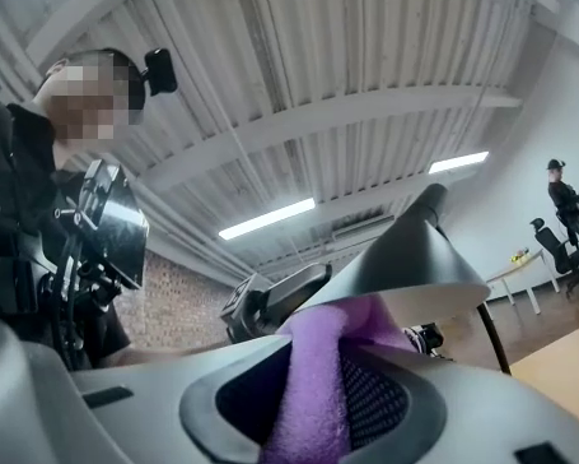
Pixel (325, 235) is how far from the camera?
~404 cm
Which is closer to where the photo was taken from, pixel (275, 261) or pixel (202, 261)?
pixel (202, 261)
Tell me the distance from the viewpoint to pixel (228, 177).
~232 cm
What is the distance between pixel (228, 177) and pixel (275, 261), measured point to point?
~264 cm
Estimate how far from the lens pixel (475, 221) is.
~287 cm
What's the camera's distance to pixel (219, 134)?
~179 cm
